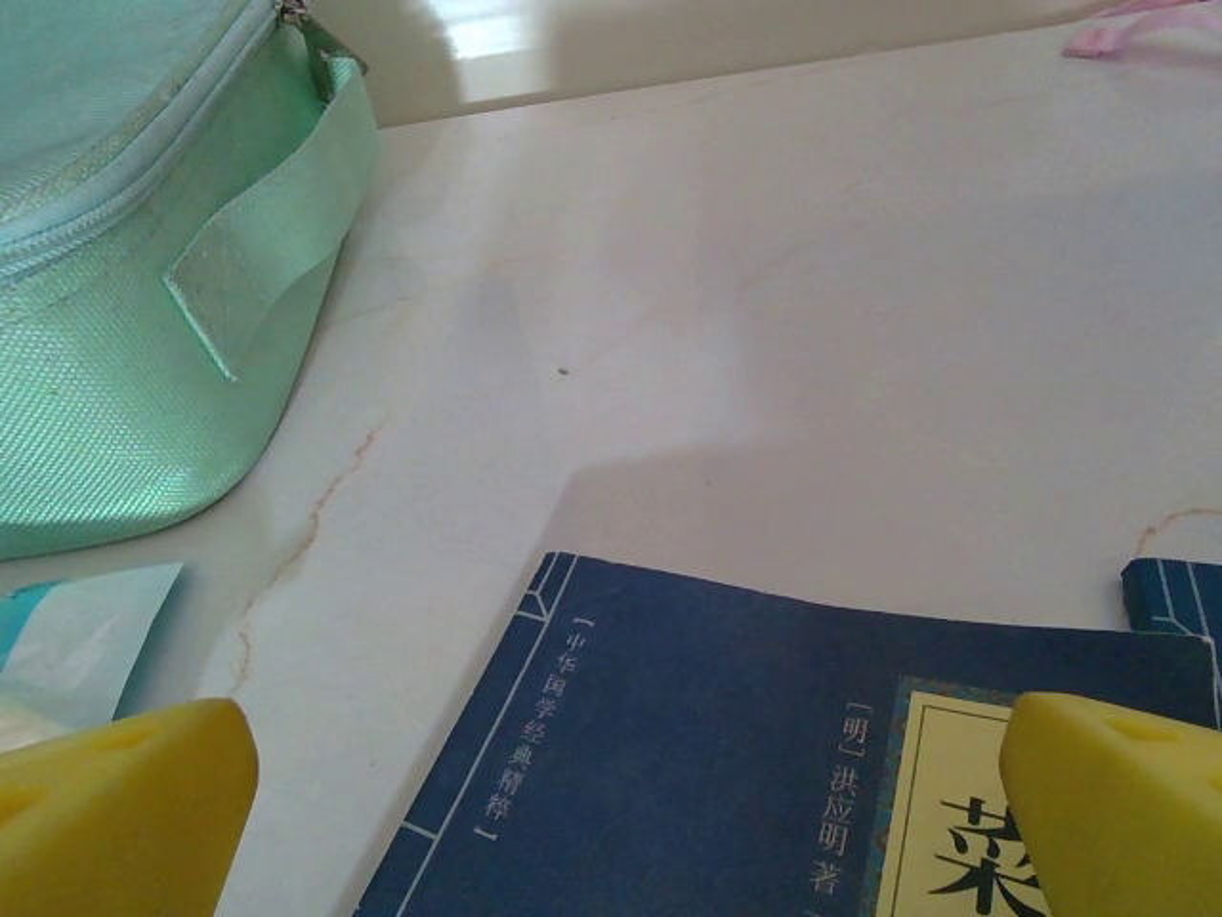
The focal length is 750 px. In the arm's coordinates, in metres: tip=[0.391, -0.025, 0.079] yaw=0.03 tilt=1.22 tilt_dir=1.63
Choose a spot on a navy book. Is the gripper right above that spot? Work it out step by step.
Navy book: pixel (728, 763)
Where the gripper would land: (652, 860)
Offset right in the picture: about 0.014 m
Offset up in the picture: about 0.016 m
Picture right, in the arm's axes = (cos(yaw), sin(yaw)) = (cos(0.03), sin(0.03)) = (1.000, 0.030)
Picture up, in the arm's axes = (-sin(yaw), cos(yaw)) = (-0.030, 1.000)
Move = offset right * picture right + offset up * picture up = 0.014 * (1.000, 0.030) + 0.016 * (-0.030, 1.000) = (0.014, 0.016) m
Goal = tip + move = (0.391, -0.025) + (0.014, 0.016) = (0.405, -0.009) m
Length of the move = sqrt(0.014^2 + 0.016^2) = 0.021 m
Lined up (within 0.02 m)? 0.021 >= 0.02, so no
